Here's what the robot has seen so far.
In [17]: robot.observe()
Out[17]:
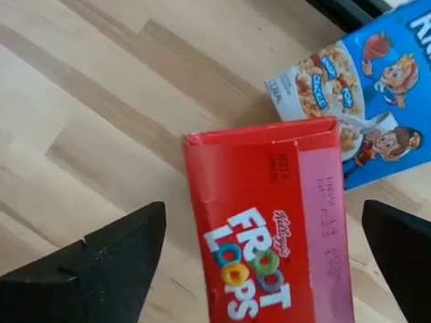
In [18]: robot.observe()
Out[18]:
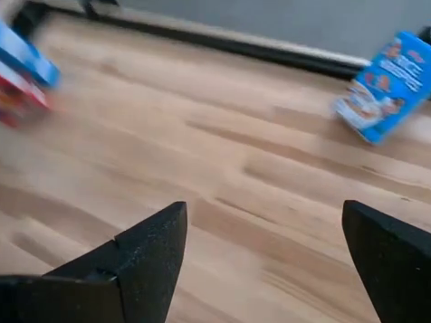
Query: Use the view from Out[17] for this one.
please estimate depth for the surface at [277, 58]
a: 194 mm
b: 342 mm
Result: a
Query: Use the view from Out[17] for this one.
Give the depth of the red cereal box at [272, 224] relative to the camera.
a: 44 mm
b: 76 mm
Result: b
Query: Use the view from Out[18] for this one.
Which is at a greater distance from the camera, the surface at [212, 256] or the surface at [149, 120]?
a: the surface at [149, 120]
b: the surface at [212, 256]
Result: a
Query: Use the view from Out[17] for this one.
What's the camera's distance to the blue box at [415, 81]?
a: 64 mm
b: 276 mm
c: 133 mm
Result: c
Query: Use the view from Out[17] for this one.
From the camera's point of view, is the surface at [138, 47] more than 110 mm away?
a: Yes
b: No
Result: a
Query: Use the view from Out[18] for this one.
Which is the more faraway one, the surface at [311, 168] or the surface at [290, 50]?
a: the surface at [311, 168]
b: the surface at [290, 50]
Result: b
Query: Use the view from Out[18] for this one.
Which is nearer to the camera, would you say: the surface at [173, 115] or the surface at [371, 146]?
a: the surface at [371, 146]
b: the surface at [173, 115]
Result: a
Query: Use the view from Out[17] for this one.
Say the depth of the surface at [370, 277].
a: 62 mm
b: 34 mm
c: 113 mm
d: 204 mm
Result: d
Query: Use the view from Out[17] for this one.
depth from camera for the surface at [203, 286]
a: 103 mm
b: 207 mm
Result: b
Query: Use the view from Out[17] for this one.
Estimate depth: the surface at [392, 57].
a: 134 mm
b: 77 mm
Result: a
